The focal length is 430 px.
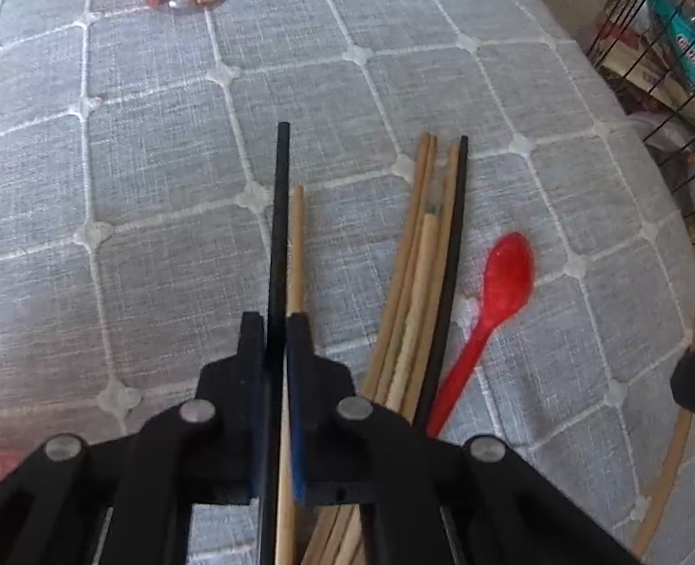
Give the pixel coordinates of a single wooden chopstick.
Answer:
[297, 241]

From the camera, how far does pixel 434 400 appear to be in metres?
0.171

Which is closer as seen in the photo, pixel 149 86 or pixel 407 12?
pixel 149 86

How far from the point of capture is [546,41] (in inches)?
9.50

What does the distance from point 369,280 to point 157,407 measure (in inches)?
3.91

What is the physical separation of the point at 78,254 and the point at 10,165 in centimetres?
6.5

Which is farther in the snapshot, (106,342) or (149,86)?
(149,86)

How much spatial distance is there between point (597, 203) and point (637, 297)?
57mm

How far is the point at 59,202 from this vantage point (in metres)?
0.159

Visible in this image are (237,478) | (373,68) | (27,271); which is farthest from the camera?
(373,68)

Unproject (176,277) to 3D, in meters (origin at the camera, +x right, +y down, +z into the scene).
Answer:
(-0.068, -0.001, 0.164)

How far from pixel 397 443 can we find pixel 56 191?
17.6cm

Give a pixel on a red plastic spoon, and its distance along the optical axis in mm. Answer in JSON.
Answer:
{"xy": [493, 297], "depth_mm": 183}

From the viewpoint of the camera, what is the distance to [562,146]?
0.721 feet

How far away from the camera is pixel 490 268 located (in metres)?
0.186

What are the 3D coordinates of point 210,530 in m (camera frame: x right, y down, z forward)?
(-0.047, 0.098, 0.142)

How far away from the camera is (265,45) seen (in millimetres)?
200

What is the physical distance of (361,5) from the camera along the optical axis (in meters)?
0.220

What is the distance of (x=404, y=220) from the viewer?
0.622ft
